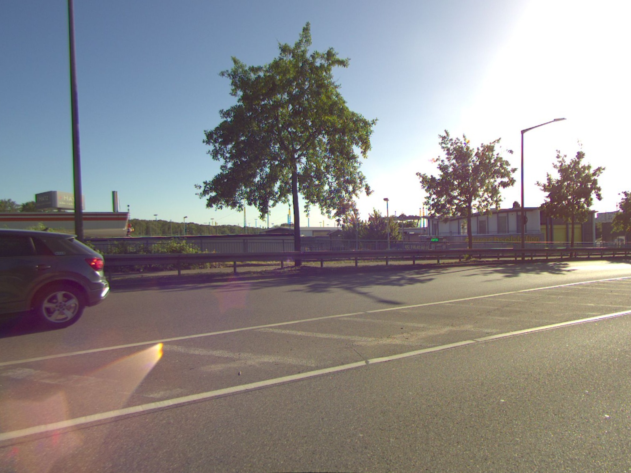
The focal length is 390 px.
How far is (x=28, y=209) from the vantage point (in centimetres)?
1874

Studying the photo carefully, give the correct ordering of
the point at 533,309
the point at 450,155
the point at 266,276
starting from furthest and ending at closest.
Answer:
the point at 450,155, the point at 266,276, the point at 533,309

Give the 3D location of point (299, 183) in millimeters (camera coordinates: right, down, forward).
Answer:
(-764, -2409, 18344)

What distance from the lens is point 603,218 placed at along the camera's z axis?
1470 inches

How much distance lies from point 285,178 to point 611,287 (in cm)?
1209

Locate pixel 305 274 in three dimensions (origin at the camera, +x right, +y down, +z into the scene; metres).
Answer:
(-0.35, 1.34, 14.11)

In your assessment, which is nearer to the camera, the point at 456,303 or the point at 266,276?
the point at 456,303

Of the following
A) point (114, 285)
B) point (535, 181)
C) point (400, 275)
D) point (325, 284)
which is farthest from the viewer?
point (535, 181)

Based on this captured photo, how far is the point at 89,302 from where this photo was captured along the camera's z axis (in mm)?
6366

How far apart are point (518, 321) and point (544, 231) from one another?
50.2m

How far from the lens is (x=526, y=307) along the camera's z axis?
28.5 feet

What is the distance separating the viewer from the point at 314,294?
9717 millimetres

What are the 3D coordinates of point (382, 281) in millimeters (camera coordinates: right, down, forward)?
(2184, 1401, 12545)

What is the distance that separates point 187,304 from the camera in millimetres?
8001

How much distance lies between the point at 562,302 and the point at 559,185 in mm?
25153

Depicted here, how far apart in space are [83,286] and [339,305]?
15.5ft

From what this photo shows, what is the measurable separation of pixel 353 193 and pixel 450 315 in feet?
36.6

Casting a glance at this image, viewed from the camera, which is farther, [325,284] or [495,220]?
[495,220]

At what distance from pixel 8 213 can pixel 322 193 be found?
15.1 m

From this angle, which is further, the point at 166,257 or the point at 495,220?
the point at 495,220

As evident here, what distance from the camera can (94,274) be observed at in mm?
6433

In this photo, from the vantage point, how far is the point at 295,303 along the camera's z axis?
8.33 meters

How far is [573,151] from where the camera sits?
95.9 ft
